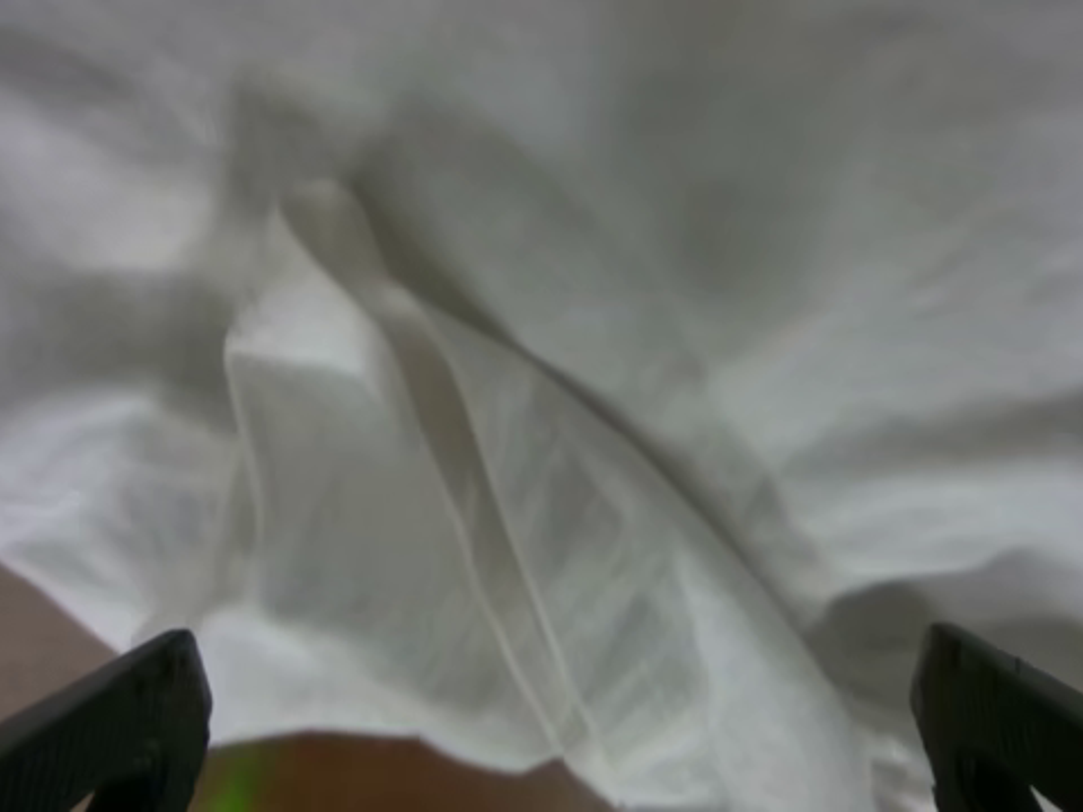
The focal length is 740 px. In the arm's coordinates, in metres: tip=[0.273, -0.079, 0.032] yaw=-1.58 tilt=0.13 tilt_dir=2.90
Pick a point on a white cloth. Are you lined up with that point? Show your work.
White cloth: at (551, 357)
Going straight down, the gripper lands at: (568, 499)
Gap right in the picture ≈ -0.002 m
Gap up in the picture ≈ 0.023 m
Picture right, in the arm's axes = (cos(yaw), sin(yaw)) = (cos(-1.58), sin(-1.58)) = (-0.009, -1.000)
Picture up, in the arm's axes = (-sin(yaw), cos(yaw)) = (1.000, -0.009)
Move = gap right * picture right + gap up * picture up = -0.002 * (-0.009, -1.000) + 0.023 * (1.000, -0.009) = (0.023, 0.002) m
Goal = tip + move = (0.273, -0.079) + (0.023, 0.002) = (0.296, -0.077) m
Distance to move = sqrt(0.023^2 + 0.002^2) = 0.023 m
Lined up (within 0.02 m)? 0.023 >= 0.02, so no
